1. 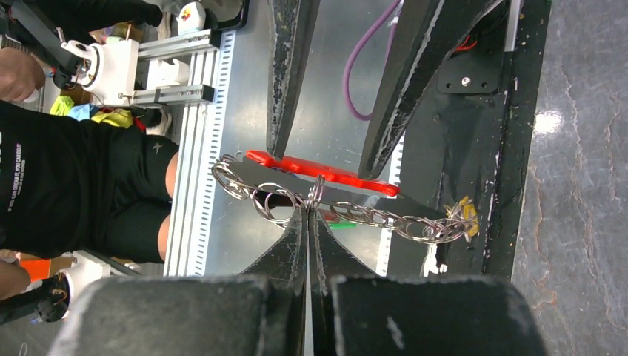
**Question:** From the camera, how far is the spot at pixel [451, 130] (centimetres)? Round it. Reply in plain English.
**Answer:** Somewhere near 40 cm.

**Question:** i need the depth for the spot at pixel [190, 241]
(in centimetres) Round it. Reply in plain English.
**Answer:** About 64 cm from the camera.

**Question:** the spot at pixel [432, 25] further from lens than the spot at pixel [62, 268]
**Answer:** No.

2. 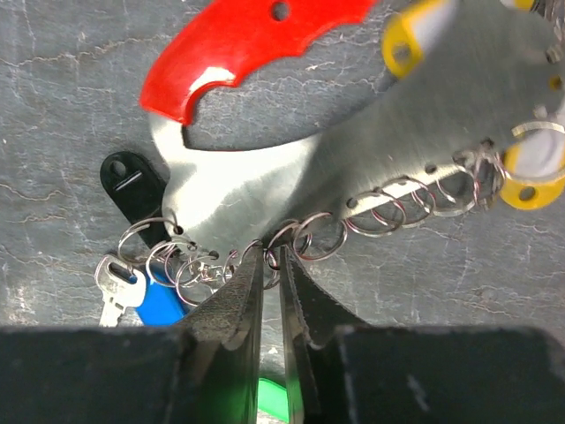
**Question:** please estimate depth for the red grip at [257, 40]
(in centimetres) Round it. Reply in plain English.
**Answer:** The red grip at [257, 40] sits about 13 cm away.

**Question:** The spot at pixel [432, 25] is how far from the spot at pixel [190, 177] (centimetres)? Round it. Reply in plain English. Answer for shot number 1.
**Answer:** approx 64 cm

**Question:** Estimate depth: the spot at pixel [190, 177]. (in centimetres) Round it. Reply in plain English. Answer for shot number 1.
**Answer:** I'd say 65 cm.

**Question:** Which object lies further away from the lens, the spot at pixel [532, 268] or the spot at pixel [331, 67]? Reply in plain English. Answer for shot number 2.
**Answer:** The spot at pixel [532, 268], I'd say.

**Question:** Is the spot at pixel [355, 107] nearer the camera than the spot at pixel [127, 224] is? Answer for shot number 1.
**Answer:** Yes.

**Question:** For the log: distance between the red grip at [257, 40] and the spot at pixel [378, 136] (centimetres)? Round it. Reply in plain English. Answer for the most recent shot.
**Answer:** Estimated: 5 cm.

